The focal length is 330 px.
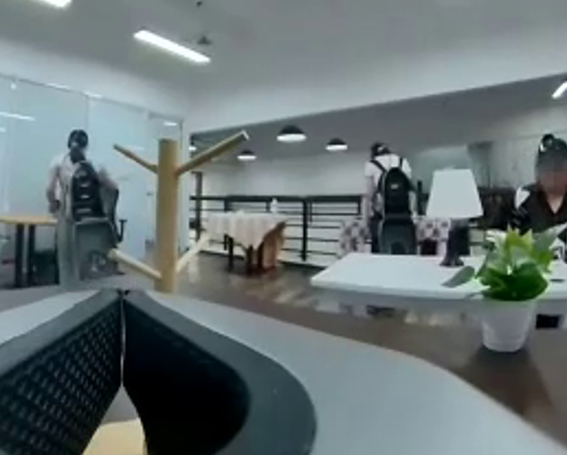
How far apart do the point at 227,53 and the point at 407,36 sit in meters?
2.687

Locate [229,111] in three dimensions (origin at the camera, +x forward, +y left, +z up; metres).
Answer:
(5.131, 0.777, 1.827)

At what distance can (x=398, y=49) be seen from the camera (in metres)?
4.138

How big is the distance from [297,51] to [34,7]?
3725mm

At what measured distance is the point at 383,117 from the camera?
230.47 inches

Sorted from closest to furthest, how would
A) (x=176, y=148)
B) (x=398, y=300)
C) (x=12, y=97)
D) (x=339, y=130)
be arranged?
(x=176, y=148)
(x=398, y=300)
(x=12, y=97)
(x=339, y=130)

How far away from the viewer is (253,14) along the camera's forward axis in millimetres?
4208

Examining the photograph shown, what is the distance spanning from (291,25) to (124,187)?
340.9 centimetres

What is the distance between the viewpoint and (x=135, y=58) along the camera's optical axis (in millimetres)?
4104

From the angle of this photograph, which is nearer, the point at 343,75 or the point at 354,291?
the point at 354,291

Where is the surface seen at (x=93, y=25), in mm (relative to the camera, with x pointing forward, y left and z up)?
(3351, 2375, 2672)

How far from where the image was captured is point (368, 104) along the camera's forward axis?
443.5 cm

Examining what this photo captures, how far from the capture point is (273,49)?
15.306ft

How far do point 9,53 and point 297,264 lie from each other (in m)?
4.675

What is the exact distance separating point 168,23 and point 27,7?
2032 millimetres

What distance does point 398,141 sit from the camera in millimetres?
6122

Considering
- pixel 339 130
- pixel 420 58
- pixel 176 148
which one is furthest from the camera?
pixel 339 130

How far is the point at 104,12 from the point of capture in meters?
3.269

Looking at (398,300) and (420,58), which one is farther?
(420,58)

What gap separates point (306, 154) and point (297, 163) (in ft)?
0.746

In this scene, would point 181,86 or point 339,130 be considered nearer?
point 181,86

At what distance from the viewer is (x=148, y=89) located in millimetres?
4410

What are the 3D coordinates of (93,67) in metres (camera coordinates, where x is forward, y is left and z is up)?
(3.487, 2.379, 2.059)
